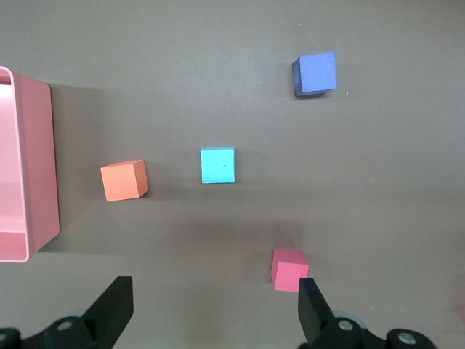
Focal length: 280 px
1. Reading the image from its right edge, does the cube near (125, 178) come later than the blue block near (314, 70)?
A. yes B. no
A
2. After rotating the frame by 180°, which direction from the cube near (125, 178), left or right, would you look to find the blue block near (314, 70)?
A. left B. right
A
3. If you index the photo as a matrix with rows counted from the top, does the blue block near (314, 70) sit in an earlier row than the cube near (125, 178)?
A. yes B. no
A
